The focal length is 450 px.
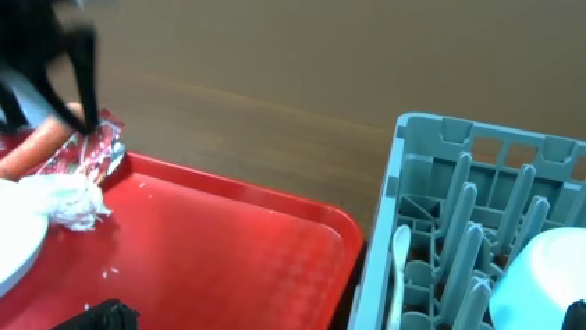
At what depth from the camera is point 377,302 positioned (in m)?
0.206

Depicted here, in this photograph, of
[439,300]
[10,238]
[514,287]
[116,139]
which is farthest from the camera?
[116,139]

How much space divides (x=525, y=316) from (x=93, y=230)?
33.3cm

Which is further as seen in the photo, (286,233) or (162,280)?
(286,233)

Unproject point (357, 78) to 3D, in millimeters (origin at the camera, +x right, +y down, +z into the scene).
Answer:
(90, -119, 617)

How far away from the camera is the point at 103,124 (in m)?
0.496

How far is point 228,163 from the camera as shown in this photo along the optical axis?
1.695ft

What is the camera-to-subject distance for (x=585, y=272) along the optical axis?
238 millimetres

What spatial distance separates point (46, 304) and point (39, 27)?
0.596ft

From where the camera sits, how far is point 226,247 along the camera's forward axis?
38.6 cm

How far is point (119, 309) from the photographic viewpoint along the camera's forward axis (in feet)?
0.314

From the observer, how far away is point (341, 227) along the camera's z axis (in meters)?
0.408

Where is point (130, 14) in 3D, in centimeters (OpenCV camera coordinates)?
(-24.7, -23.2, 72.3)

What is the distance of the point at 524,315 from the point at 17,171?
1.429ft

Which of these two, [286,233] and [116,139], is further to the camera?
[116,139]

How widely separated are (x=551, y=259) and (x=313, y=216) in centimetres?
21.8

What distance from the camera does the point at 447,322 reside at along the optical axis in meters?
0.306

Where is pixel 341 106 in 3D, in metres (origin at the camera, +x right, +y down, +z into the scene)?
(0.072, -0.084, 0.645)

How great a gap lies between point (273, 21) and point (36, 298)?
44.5 centimetres

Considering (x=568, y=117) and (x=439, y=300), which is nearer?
(x=439, y=300)

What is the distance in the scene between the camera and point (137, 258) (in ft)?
1.212

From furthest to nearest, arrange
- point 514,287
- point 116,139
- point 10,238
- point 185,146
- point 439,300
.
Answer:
point 185,146
point 116,139
point 10,238
point 439,300
point 514,287

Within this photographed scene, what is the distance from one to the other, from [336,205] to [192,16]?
392mm
